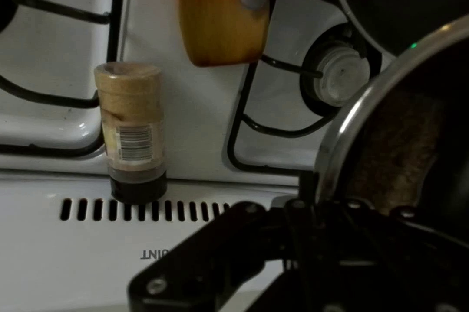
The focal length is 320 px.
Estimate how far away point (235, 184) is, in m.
0.332
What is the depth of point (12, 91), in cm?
19.8
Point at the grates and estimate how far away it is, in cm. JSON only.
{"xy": [33, 151], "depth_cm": 24.8}
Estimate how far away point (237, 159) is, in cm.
32.2
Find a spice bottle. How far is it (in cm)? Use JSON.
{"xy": [133, 130], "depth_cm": 21.9}
